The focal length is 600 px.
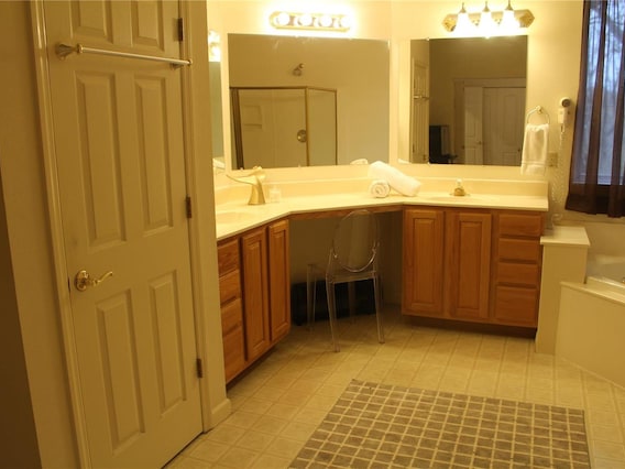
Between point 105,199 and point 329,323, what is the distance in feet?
7.52

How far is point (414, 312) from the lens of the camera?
3855 mm

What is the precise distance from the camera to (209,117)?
2.48 metres

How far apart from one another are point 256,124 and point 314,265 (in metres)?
0.97

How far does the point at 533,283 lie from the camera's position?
3.53 m

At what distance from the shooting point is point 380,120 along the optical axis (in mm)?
4162

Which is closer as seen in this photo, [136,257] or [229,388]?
[136,257]

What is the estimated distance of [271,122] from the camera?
3.85m

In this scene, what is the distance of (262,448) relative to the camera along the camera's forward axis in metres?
2.51

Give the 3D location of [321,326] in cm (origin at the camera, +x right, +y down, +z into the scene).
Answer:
(6, 61, 396)

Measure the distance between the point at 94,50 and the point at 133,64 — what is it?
0.73 ft

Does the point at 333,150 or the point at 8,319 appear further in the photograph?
the point at 333,150

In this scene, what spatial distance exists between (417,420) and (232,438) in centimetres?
83

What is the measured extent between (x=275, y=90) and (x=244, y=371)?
1779 millimetres

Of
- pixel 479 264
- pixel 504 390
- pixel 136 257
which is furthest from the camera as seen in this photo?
pixel 479 264

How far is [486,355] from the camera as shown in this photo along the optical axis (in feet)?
11.3

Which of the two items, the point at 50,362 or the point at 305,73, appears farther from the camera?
the point at 305,73

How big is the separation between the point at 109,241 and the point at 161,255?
29cm

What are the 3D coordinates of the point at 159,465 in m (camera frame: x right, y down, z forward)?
(-0.60, 0.90, 2.35)

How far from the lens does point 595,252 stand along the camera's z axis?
12.4ft

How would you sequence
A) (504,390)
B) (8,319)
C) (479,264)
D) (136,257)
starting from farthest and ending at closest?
(479,264)
(504,390)
(136,257)
(8,319)

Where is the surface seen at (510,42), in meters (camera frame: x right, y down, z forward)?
(1.26, -1.23, 3.82)

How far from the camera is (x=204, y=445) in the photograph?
2545 millimetres
